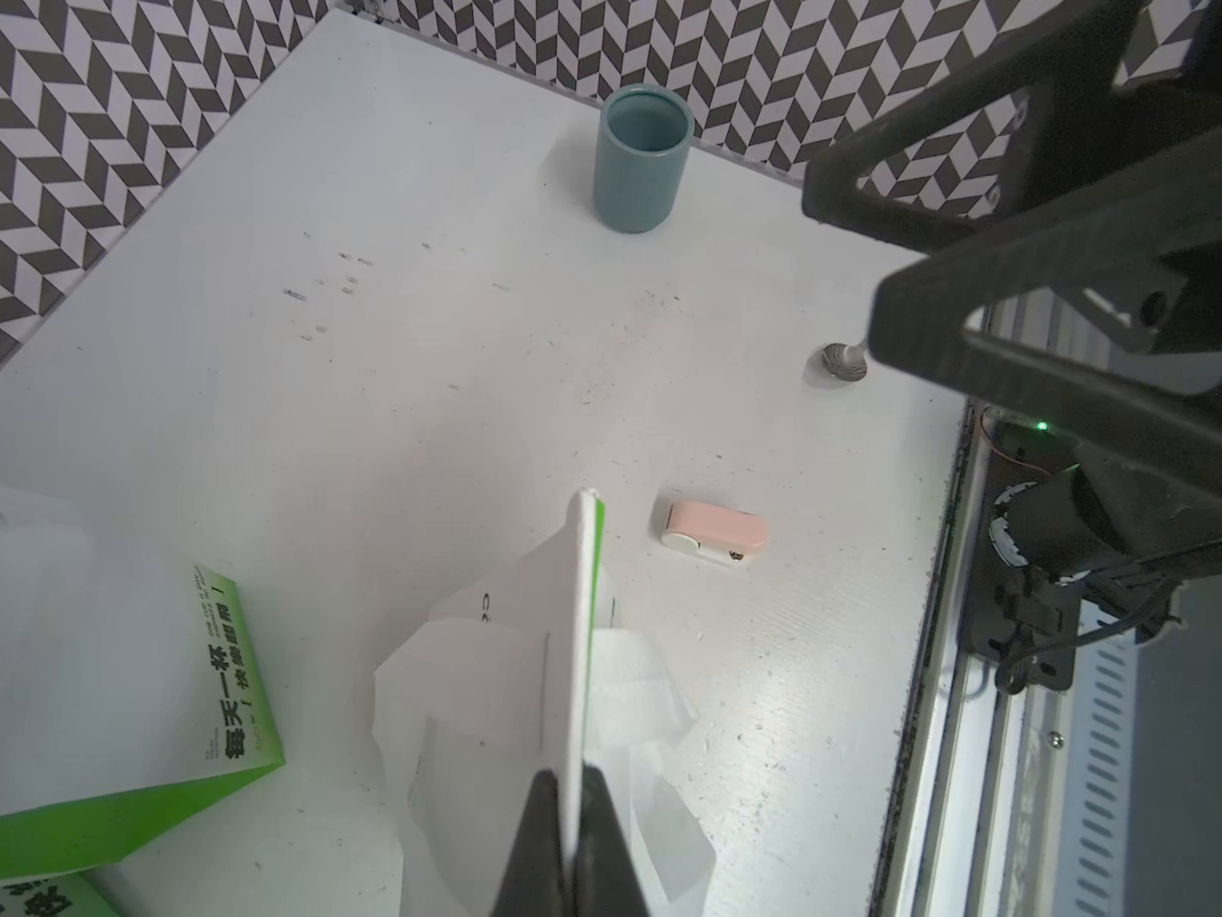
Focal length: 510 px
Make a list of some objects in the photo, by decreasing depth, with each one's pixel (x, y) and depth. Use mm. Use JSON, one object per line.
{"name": "blue cup", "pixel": [645, 134], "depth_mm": 430}
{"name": "small metal knob", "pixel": [845, 363], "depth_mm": 410}
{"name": "pink plastic device", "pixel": [724, 536], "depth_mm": 341}

